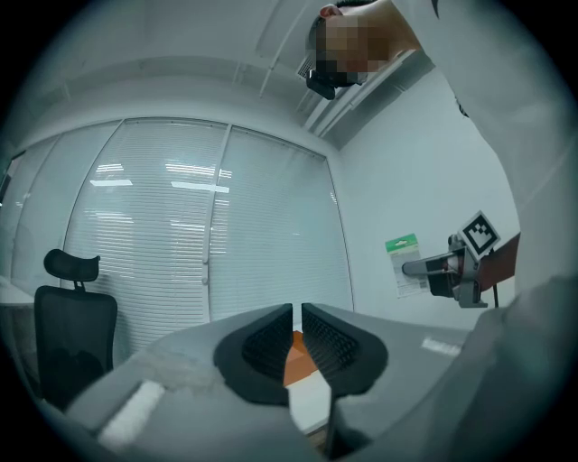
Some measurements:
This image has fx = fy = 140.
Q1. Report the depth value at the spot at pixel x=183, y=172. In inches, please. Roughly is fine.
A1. I'd say 28 inches.

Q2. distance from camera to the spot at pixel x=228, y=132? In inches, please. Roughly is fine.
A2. Roughly 35 inches.

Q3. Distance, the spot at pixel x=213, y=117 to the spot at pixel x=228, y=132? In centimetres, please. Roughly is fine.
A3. Around 23 centimetres.

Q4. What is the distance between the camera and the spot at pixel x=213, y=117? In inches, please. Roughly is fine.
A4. That's 34 inches.

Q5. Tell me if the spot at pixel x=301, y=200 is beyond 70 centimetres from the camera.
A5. Yep.

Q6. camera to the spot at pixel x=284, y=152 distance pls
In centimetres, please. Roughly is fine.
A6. The depth is 109 centimetres.

